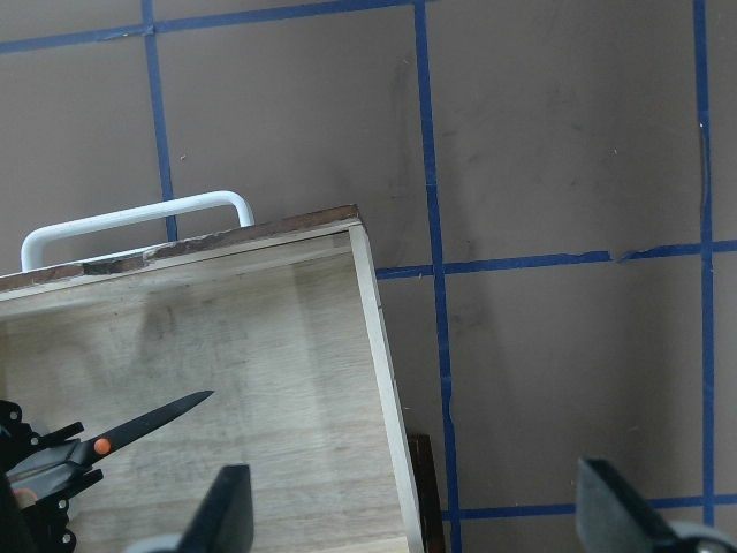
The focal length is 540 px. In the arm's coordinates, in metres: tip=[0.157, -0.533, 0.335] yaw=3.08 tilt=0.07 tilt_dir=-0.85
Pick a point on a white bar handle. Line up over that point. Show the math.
White bar handle: pixel (31, 250)
Where the gripper would land: (406, 321)
Error right in the picture ~ -0.261 m
Error up in the picture ~ 0.071 m
Picture right, in the arm's axes = (cos(yaw), sin(yaw)) = (cos(3.08), sin(3.08)) = (-0.998, 0.062)
Picture up, in the arm's axes = (-sin(yaw), cos(yaw)) = (-0.062, -0.998)
Move = error right * picture right + error up * picture up = -0.261 * (-0.998, 0.062) + 0.071 * (-0.062, -0.998) = (0.256, -0.087) m
Goal = tip + move = (0.157, -0.533) + (0.256, -0.087) = (0.413, -0.620) m
Length of the move = sqrt(0.256**2 + (-0.087)**2) = 0.270 m
Lined up to begin with (within 0.02 m)? 0.270 >= 0.02, so no
